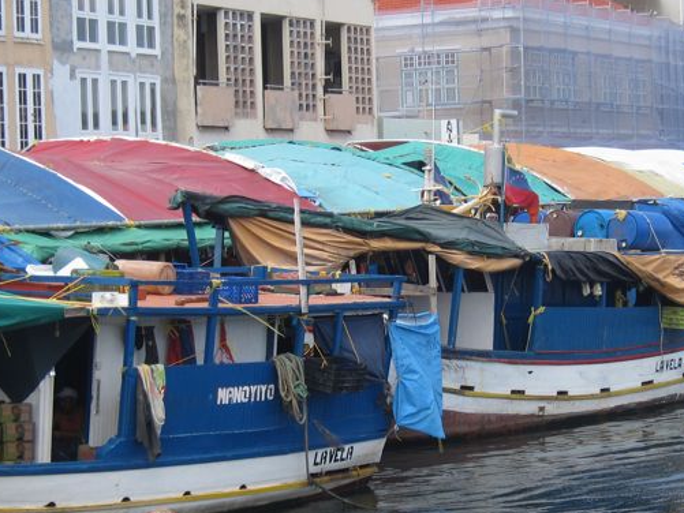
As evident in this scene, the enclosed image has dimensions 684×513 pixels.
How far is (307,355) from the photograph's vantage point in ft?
77.5

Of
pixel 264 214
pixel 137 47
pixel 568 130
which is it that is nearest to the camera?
pixel 264 214

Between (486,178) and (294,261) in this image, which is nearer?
(294,261)

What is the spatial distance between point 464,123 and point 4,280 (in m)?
40.9

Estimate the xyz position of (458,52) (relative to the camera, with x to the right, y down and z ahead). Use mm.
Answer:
(4359, -7662, 61571)

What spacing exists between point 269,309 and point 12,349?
148 inches

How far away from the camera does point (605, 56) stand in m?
66.7

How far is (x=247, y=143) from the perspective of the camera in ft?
131

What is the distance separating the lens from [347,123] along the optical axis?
163ft

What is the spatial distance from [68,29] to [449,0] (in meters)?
25.3

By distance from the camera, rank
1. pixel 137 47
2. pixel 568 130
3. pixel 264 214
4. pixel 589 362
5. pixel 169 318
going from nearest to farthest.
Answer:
pixel 169 318 < pixel 264 214 < pixel 589 362 < pixel 137 47 < pixel 568 130

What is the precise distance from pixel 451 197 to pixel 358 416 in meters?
11.7

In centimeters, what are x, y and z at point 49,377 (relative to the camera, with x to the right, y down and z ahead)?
(-355, 147, 2011)

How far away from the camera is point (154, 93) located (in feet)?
141

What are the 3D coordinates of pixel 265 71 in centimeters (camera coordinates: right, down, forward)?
(-222, -540, 4817)

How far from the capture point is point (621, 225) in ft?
118

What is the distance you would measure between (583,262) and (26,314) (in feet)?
48.0

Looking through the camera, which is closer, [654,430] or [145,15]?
[654,430]

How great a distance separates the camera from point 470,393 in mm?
28722

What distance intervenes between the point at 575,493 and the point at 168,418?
22.3 feet

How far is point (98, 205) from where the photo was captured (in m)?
30.3

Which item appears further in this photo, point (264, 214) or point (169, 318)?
point (264, 214)

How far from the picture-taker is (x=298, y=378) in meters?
22.5
